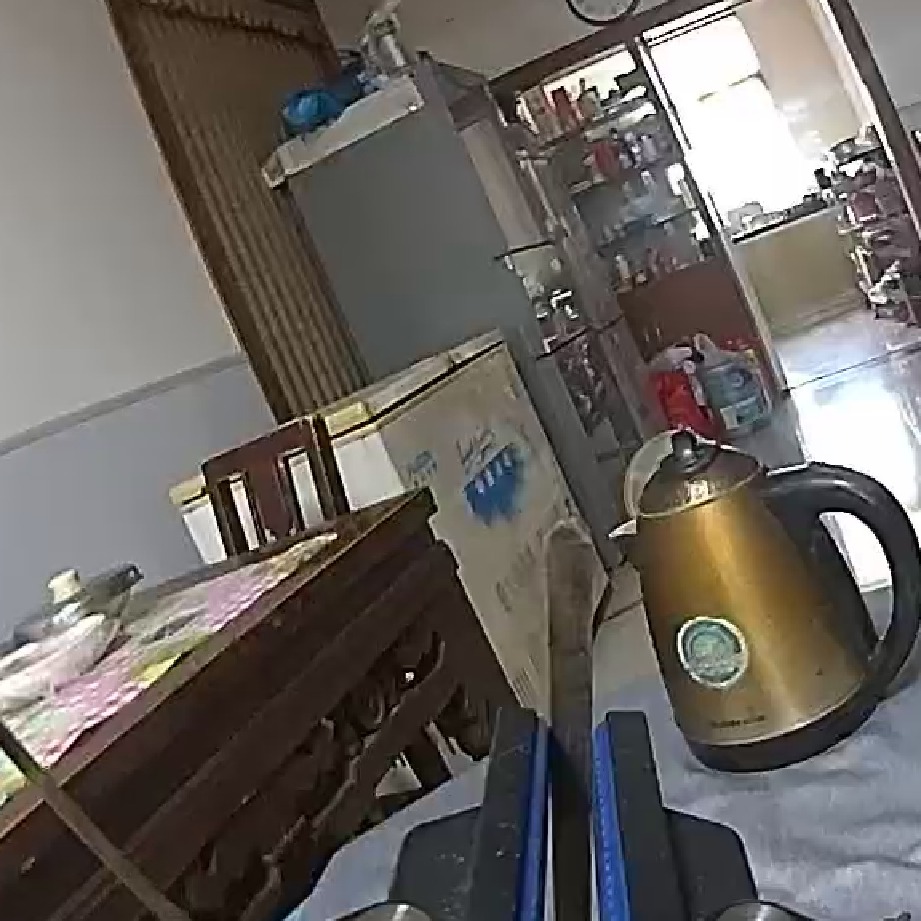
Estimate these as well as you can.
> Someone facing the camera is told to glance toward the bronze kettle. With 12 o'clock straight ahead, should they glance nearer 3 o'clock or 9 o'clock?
9 o'clock.
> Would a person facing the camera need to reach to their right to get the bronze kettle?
No.
